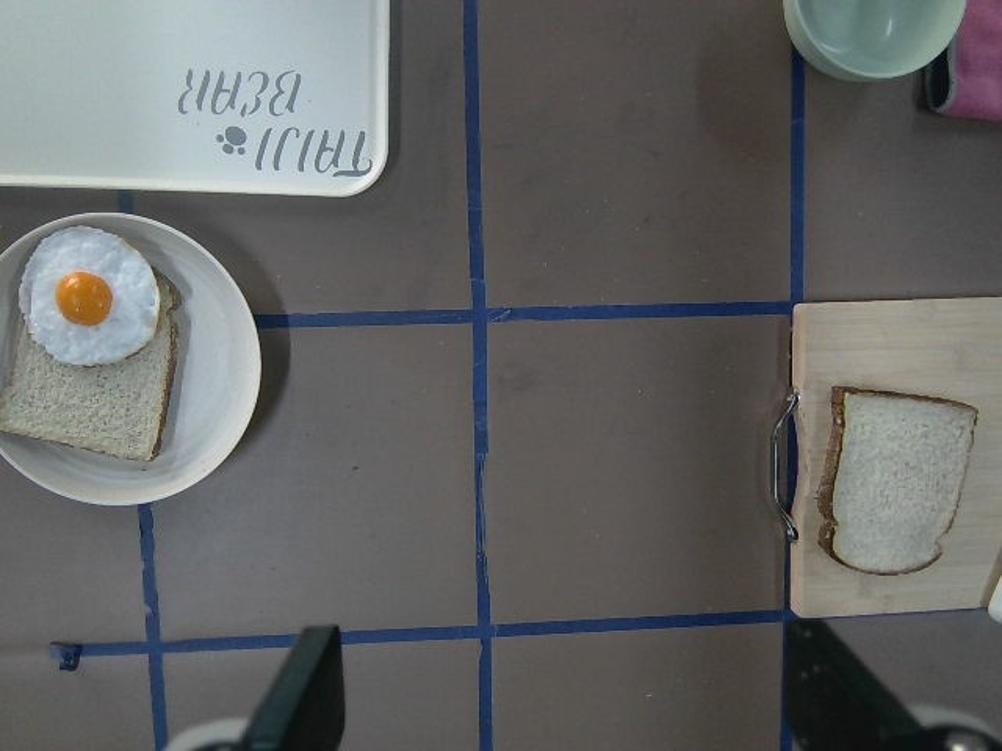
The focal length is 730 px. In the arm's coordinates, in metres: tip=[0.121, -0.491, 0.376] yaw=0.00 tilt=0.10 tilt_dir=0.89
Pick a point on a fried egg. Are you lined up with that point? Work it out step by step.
Fried egg: at (88, 296)
Going straight down, the gripper lands at: (490, 439)
Offset right in the picture ≈ -0.264 m
Offset up in the picture ≈ 0.106 m
Picture right, in the arm's axes = (cos(yaw), sin(yaw)) = (cos(0.00), sin(0.00)) = (1.000, 0.000)
Picture up, in the arm's axes = (-sin(yaw), cos(yaw)) = (0.000, 1.000)
Move = offset right × picture right + offset up × picture up = -0.264 × (1.000, 0.000) + 0.106 × (0.000, 1.000) = (-0.264, 0.106) m
New position = tip + move = (0.121, -0.491) + (-0.264, 0.106) = (-0.143, -0.385) m
Length of the move = √((-0.264)² + 0.106²) = 0.284 m
Lined up (within 0.02 m)? 0.284 ≥ 0.02, so no
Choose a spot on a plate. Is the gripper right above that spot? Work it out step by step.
Plate: at (216, 376)
Going straight down, the gripper lands at: (490, 439)
Offset right in the picture ≈ -0.193 m
Offset up in the picture ≈ 0.051 m
Picture right, in the arm's axes = (cos(yaw), sin(yaw)) = (cos(0.00), sin(0.00)) = (1.000, 0.000)
Picture up, in the arm's axes = (-sin(yaw), cos(yaw)) = (0.000, 1.000)
Move = offset right × picture right + offset up × picture up = -0.193 × (1.000, 0.000) + 0.051 × (0.000, 1.000) = (-0.193, 0.051) m
New position = tip + move = (0.121, -0.491) + (-0.193, 0.051) = (-0.072, -0.440) m
Length of the move = √((-0.193)² + 0.051²) = 0.200 m
Lined up (within 0.02 m)? 0.200 ≥ 0.02, so no
